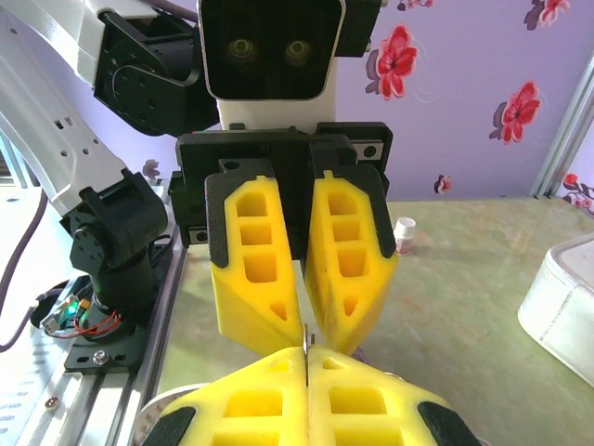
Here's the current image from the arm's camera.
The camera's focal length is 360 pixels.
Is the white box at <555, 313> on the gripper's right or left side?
right
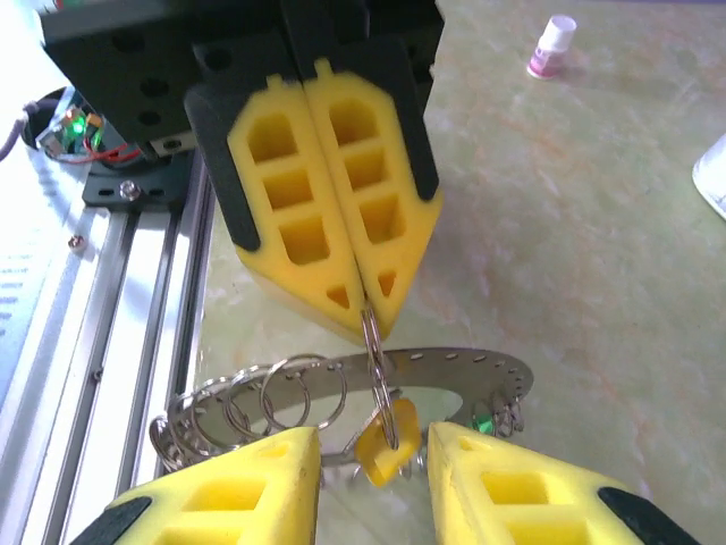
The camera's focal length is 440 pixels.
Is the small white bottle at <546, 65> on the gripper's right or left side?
right
